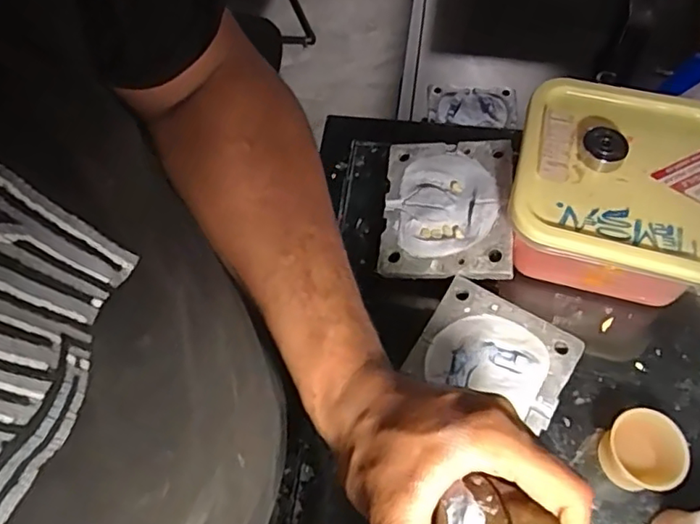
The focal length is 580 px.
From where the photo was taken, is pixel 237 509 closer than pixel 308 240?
Yes

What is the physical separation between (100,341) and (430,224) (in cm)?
33.1

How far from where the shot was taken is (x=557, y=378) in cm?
44.3

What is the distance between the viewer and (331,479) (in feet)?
1.531

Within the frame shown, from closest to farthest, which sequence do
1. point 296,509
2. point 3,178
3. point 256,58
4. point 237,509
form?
point 3,178
point 237,509
point 256,58
point 296,509

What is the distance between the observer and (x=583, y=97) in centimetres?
48.3

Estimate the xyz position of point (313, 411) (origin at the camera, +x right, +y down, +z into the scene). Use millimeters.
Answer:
(-17, 75, 317)

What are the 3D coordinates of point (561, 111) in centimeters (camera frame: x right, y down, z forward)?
(18.7, -13.3, 48.1)

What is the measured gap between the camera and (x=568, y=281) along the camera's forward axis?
0.495 metres

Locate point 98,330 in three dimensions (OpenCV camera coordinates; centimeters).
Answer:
(-8.3, 2.1, 21.0)

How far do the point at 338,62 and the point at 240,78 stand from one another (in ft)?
4.758

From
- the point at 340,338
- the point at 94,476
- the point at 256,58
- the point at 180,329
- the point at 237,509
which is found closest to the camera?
the point at 94,476

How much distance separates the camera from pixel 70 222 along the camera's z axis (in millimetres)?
192

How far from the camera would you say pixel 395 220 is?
20.12 inches

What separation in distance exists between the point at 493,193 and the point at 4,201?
1.273ft

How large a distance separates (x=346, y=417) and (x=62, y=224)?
0.169m

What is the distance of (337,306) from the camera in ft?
1.066

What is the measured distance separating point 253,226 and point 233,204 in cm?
1.7

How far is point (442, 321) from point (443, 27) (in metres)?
0.781

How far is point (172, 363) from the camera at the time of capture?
0.238m

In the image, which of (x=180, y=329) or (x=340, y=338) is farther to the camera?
(x=340, y=338)

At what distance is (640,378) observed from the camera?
1.560ft

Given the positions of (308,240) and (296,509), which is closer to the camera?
(308,240)
